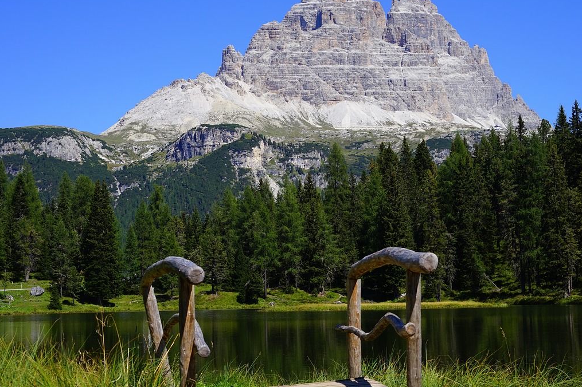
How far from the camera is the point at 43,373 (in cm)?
675

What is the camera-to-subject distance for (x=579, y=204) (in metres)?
62.8

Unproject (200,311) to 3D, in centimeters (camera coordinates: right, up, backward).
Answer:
(-905, -1183, -6752)

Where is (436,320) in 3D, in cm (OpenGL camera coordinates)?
(1002, -878, -4627)

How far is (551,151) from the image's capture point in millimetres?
68652

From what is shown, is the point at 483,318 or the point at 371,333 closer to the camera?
the point at 371,333

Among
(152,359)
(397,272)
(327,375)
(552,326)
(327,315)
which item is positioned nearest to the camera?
(152,359)

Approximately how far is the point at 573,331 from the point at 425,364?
26.4m

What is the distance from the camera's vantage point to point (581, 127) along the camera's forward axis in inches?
2888

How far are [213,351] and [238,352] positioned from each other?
1.58 meters

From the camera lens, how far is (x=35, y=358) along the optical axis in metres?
9.30

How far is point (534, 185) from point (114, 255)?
151 feet

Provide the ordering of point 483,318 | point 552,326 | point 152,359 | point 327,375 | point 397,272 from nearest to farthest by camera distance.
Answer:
point 152,359 → point 327,375 → point 552,326 → point 483,318 → point 397,272

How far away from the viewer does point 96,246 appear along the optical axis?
3030 inches

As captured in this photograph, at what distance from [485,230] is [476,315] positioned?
23.5 meters

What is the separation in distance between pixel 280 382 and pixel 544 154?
199 ft

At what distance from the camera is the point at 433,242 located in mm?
69842

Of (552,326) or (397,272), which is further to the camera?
(397,272)

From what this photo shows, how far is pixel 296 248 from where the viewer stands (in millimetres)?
77051

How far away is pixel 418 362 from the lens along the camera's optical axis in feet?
26.9

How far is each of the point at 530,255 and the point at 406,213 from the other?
46.2 feet

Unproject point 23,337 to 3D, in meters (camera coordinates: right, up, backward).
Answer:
(-13.85, -7.47, -35.16)

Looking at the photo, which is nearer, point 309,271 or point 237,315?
point 237,315
